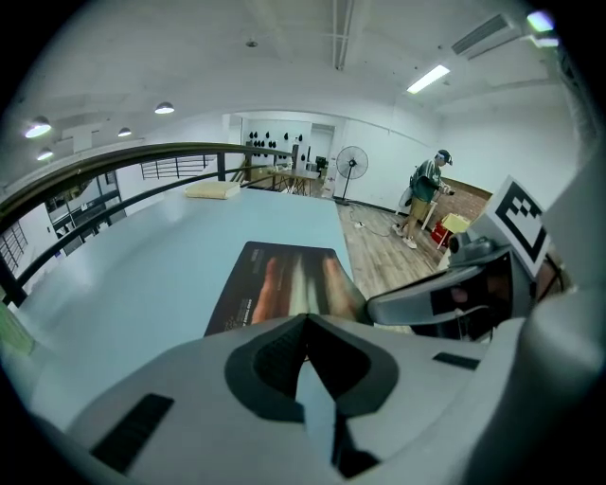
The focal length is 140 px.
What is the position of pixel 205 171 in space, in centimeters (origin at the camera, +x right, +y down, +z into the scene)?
(-190.1, -139.3, 229.5)

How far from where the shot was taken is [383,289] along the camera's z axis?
1.220m

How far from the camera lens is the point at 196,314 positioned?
5.83 inches

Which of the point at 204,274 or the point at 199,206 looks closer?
the point at 204,274

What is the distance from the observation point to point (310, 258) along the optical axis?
28.2 centimetres

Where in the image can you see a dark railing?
(142, 152)

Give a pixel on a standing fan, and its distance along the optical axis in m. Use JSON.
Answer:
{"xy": [350, 167], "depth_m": 3.064}

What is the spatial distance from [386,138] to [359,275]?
3.432 m

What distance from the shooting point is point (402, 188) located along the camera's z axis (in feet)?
10.319

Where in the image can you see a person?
[425,190]

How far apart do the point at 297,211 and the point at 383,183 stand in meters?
3.700

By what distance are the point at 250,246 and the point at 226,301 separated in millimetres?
135

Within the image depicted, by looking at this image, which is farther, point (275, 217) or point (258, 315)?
point (275, 217)

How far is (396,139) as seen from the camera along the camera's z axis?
2.621m

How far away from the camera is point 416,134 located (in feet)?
7.922

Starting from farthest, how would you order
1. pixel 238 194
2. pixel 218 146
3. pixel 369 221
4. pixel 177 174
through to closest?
pixel 177 174 > pixel 369 221 > pixel 218 146 > pixel 238 194

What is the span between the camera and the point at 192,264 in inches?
8.55

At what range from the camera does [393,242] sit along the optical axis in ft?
6.775

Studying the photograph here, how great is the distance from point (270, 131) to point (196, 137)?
2.635 meters

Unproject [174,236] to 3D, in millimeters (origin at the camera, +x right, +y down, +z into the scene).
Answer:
(-313, -16, 277)
